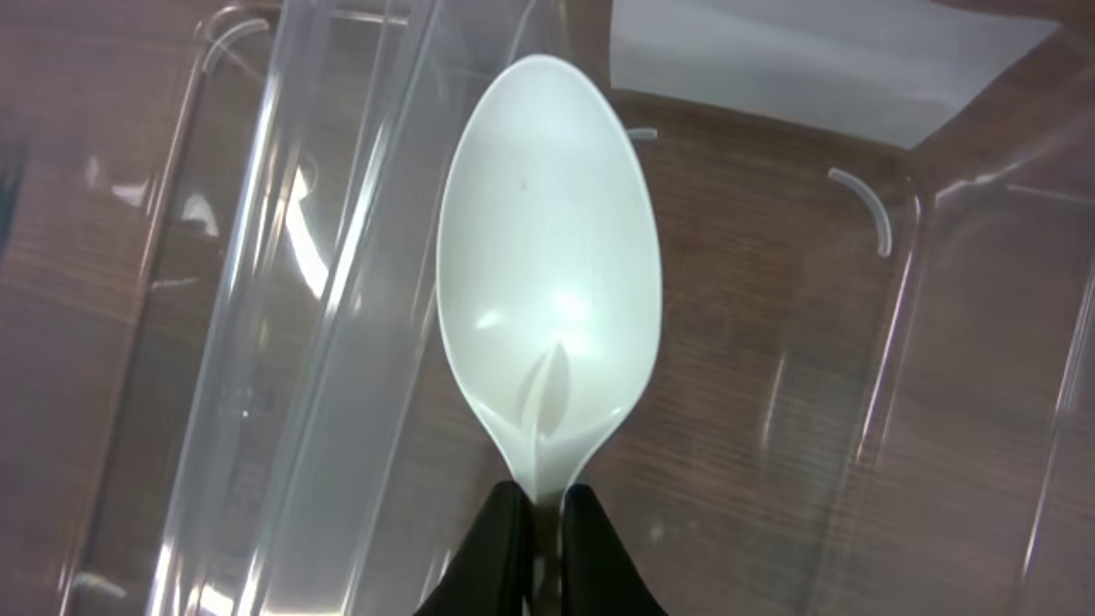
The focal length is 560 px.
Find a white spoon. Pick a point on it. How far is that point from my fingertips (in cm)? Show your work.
Where the fingertips would meet: at (541, 509), depth ≈ 9.5 cm
White spoon: at (556, 154), depth ≈ 9.4 cm
Forward = object depth − fingertip depth = 9.4 − 9.5 = -0.1 cm
Right of the fingertips ≈ 0.3 cm
Down from the fingertips ≈ -6.0 cm
Straight-line distance = √(forward² + right² + down²) = √((-0.1)² + 0.3² + (-6.0)²) = 6.0 cm
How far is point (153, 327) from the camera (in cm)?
20.8
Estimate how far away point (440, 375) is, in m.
0.189
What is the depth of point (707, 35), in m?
0.139
